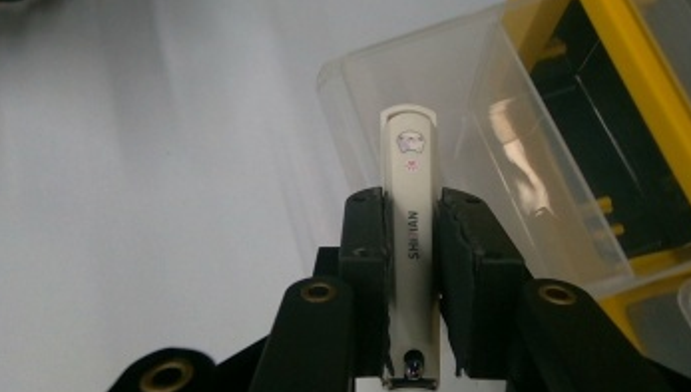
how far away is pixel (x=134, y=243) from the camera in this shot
The estimated depth of pixel (x=134, y=243) from the camera is 10.4 inches.
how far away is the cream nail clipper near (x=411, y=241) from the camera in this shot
The estimated depth of the cream nail clipper near (x=411, y=241) from the camera is 3.5 inches.
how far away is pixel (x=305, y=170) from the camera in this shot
The estimated depth of pixel (x=305, y=170) from the camera is 10.6 inches.
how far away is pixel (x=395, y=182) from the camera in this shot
The estimated depth of pixel (x=395, y=182) from the camera is 3.6 inches.
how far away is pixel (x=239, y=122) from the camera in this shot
The estimated depth of pixel (x=239, y=122) from the camera is 11.2 inches.
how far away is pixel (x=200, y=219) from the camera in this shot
The estimated depth of pixel (x=200, y=219) from the camera is 10.4 inches.
